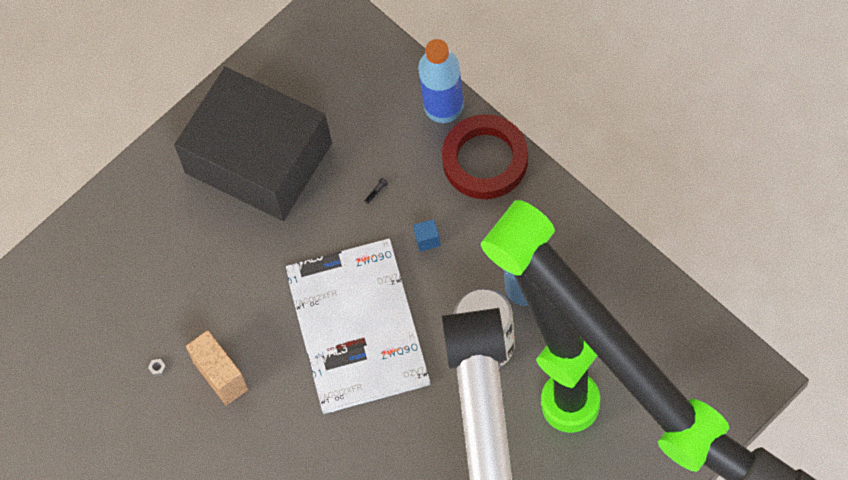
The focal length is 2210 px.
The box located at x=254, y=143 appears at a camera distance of 2.90 m.
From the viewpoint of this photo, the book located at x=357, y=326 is 2.87 m away.
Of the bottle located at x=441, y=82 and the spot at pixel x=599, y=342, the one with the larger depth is the bottle located at x=441, y=82.
